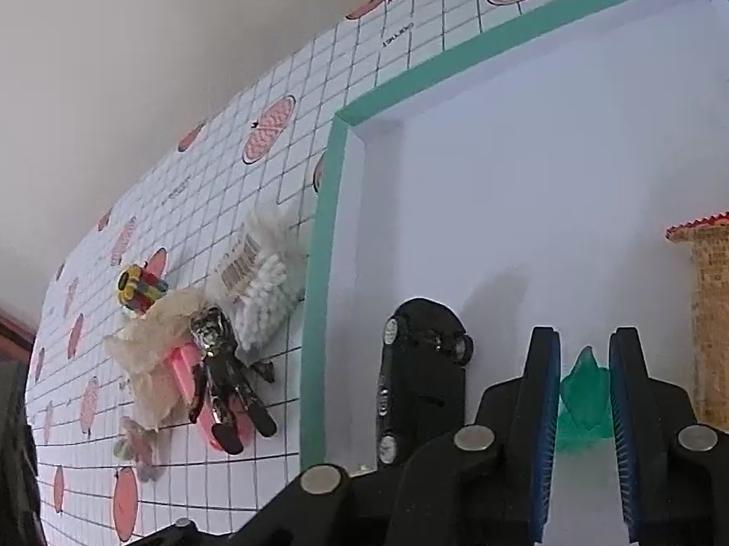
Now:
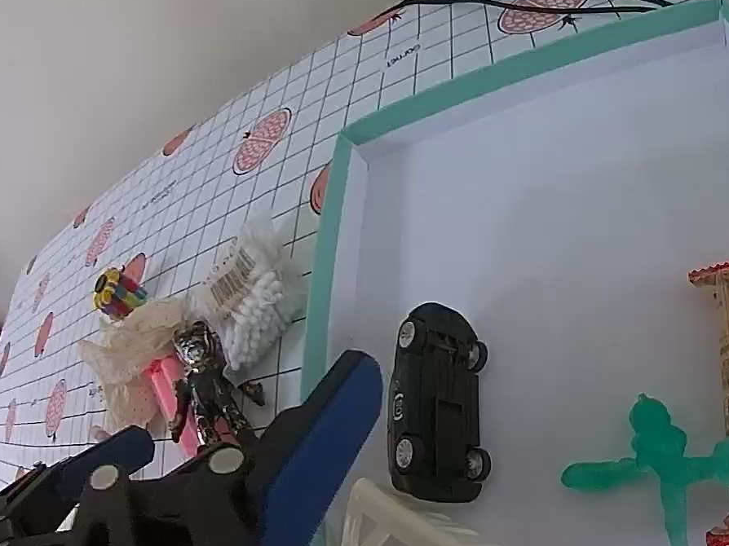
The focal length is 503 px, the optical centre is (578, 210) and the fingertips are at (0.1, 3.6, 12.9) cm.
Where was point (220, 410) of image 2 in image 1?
[233, 389]
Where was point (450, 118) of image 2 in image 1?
[441, 91]
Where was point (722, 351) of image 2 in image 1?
[692, 308]
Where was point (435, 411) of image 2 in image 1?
[417, 408]
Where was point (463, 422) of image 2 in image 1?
[446, 416]
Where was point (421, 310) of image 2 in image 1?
[407, 306]
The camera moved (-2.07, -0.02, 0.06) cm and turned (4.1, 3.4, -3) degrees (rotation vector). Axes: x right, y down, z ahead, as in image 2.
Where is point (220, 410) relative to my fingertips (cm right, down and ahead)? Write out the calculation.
Match in image 1: (233, 389)
Lens distortion: significant, but it mostly cancels in the depth
Without the rotation = (233, 389) rotated by (-4.1, -3.4, 3) degrees = (166, 419)
Disparity in x = 166 − 220 = -54 px
Pixels from centre = 166 − 578 = -412 px
Depth = (focal length × move right − pixels from centre × move ahead) / disparity = (503 × (-2.07) − (-412) × 0.06) / (-54) = (-1041.21 − (-24.72)) / (-54) = -1016.49 / (-54) = 18.8 cm
Right of the camera ≈ -17.7 cm
Down from the camera ≈ 9.9 cm
From the fingertips = (right, down, depth) − fingertips = (-17.7, 9.9, 18.8) − (0.1, 3.6, 12.9) = (-17.8, 6.3, 5.9) cm
Would the fingertips close on that exact spot? no
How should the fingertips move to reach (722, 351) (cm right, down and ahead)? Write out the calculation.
Match in image 1: (692, 308)
Lens distortion: small
Without the rotation = (692, 308) rotated by (-4.1, -3.4, 3) degrees = (656, 350)
Disparity in x = 656 − 722 = -66 px
Pixels from centre = 656 − 578 = 78 px
Depth = (focal length × move right − pixels from centre × move ahead) / disparity = (503 × (-2.07) − 78 × 0.06) / (-66) = (-1041.21 − 4.68) / (-66) = -1045.89 / (-66) = 15.8 cm
Right of the camera ≈ 4.8 cm
Down from the camera ≈ 4.7 cm
From the fingertips = (right, down, depth) − fingertips = (4.8, 4.7, 15.8) − (0.1, 3.6, 12.9) = (4.7, 1.1, 2.9) cm
Would the fingertips close on that exact spot? no
